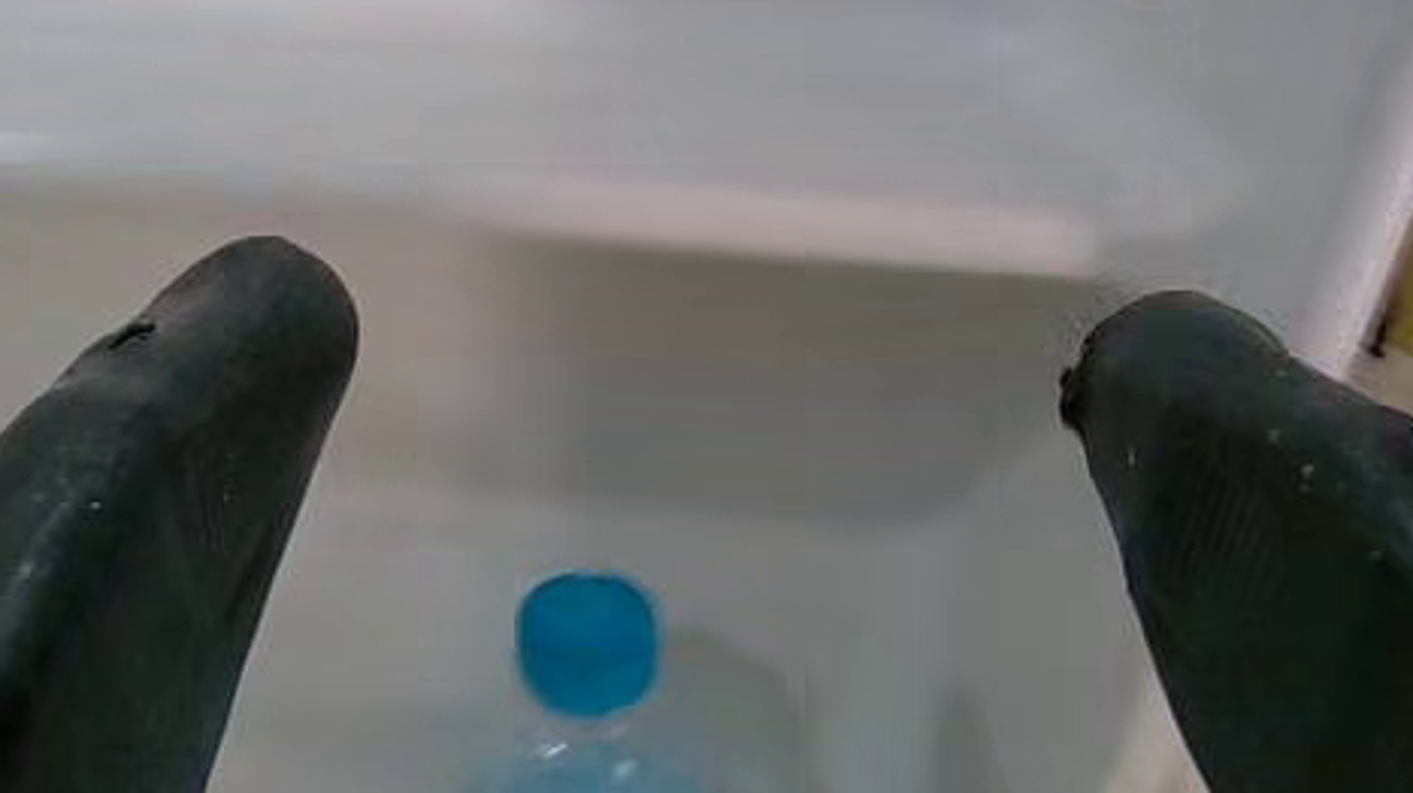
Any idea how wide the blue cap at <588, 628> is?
around 2.6 cm
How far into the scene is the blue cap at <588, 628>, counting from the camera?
around 23.0 cm
